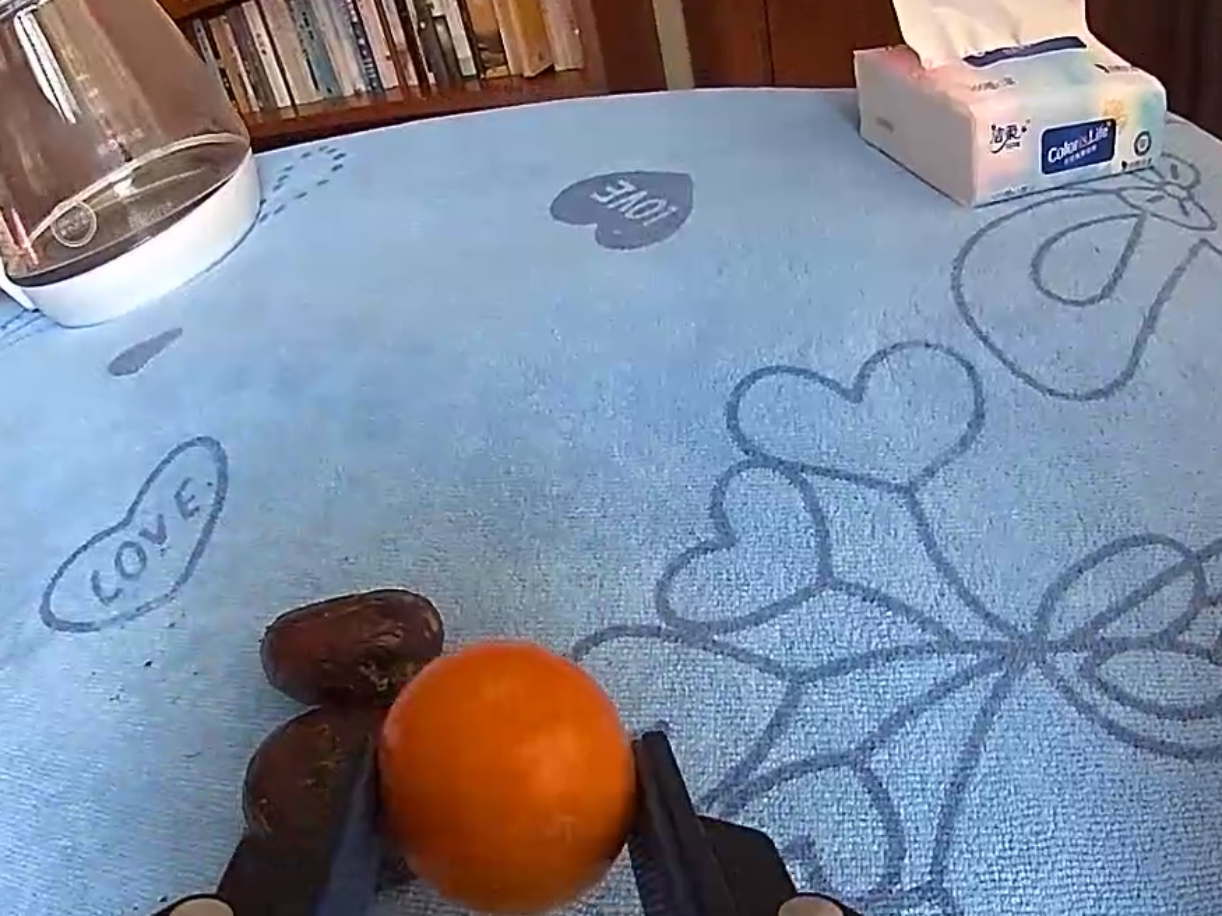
Q: The smaller orange at (503, 753) and the tissue pack at (999, 98): which is further from the camera?
[A] the smaller orange
[B] the tissue pack
A: B
Q: How much is the width of the smaller orange at (503, 753)?
[A] 0.01 m
[B] 0.02 m
[C] 0.06 m
[D] 0.03 m
A: D
